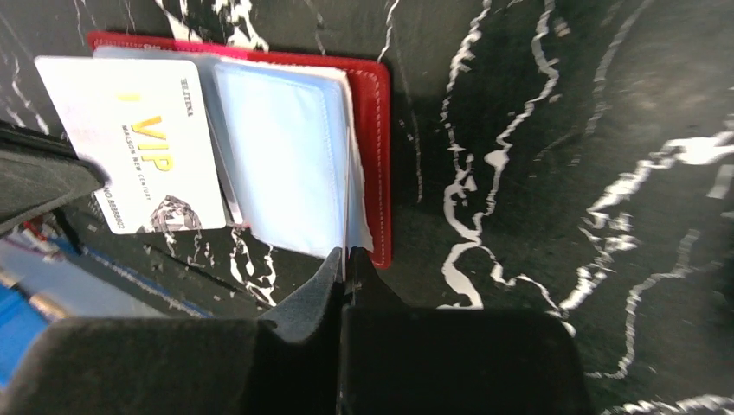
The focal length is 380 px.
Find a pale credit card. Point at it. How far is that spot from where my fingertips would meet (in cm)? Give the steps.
Where the fingertips would meet: pixel (347, 255), depth ~ 14.9 cm
Pale credit card: pixel (128, 101), depth ~ 14.6 cm
Ahead = object depth - fingertip depth = 14.6 - 14.9 = -0.3 cm
Right of the fingertips ~ -8.6 cm
Down from the fingertips ~ -6.1 cm
Straight-line distance = sqrt(ahead**2 + right**2 + down**2) = sqrt((-0.3)**2 + (-8.6)**2 + (-6.1)**2) = 10.5 cm
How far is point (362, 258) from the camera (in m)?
0.125
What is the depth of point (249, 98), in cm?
15.5
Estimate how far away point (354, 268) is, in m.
0.115
